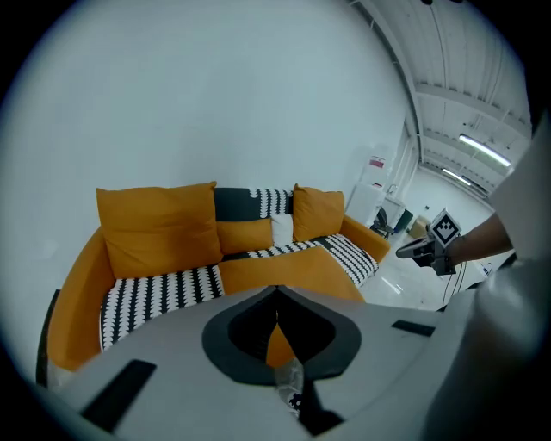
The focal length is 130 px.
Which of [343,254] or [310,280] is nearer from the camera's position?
[310,280]

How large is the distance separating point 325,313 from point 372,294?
1.745 m

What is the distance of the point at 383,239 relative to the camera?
2.671 feet

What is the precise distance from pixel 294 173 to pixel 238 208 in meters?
0.450

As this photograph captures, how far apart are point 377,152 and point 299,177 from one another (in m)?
1.049

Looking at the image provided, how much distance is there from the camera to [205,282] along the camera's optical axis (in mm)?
461

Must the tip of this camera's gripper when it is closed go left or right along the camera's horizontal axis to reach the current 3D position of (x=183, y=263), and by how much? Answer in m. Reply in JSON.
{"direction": "left", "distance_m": 0.377}

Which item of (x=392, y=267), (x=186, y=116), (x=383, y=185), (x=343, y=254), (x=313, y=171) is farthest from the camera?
(x=392, y=267)

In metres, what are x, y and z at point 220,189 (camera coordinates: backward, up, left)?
(-0.654, 0.167, 0.281)

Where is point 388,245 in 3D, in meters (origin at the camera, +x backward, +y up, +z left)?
(-0.767, -0.181, -0.844)

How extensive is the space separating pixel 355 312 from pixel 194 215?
528 millimetres

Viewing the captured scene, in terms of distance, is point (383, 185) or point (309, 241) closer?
point (309, 241)

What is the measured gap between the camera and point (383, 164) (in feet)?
3.454

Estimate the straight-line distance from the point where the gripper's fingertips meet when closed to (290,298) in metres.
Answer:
0.023

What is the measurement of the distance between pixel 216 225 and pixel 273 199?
1.218 feet

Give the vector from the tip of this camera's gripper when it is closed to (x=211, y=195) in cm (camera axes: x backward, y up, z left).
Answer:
(-39.4, 15.9, 26.6)

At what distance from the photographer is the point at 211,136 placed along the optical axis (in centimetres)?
52.0

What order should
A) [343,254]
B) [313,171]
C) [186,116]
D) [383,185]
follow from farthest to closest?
[383,185]
[313,171]
[343,254]
[186,116]

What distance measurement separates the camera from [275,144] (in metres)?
0.697

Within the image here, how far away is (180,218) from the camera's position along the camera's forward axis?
0.417 meters

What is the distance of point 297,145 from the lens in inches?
30.16

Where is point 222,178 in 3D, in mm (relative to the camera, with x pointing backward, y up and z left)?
(-652, 224, 273)

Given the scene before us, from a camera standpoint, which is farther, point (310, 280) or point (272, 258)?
point (272, 258)

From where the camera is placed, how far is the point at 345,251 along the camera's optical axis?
0.846 metres

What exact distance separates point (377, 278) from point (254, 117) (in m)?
2.133

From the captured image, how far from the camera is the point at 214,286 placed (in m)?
0.457

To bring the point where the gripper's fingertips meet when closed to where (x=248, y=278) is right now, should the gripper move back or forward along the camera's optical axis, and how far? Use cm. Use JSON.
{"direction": "forward", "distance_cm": 30.3}
